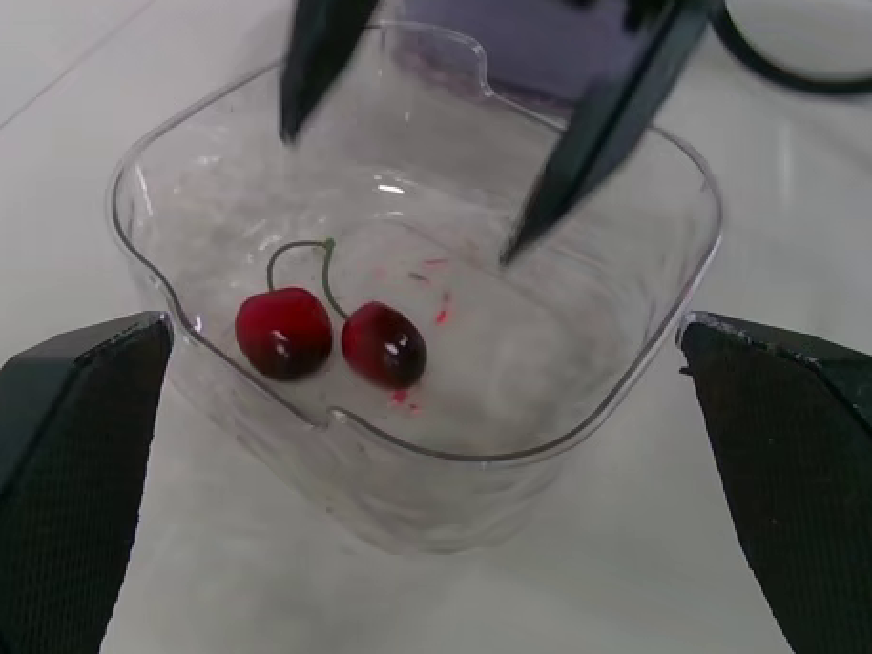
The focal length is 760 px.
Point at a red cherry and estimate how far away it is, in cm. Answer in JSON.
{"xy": [384, 347], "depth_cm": 24.7}
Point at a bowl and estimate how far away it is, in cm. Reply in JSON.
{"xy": [415, 164], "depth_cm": 32.1}
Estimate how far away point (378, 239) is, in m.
0.297
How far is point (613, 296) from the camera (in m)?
0.283
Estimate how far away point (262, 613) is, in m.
0.203
